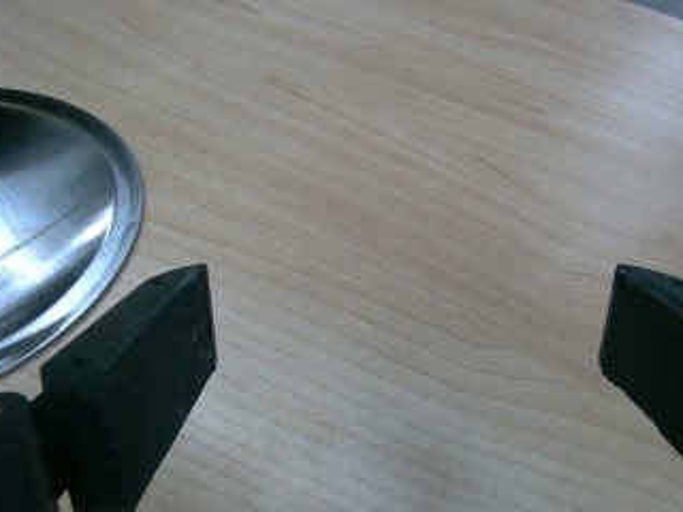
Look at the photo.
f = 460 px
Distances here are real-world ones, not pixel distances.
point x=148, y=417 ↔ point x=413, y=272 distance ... 118 mm
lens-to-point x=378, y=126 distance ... 223 mm
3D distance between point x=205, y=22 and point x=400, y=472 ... 246 mm
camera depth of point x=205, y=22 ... 258 mm
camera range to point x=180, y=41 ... 245 mm
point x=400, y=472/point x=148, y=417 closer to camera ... point x=148, y=417
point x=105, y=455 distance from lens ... 65 mm
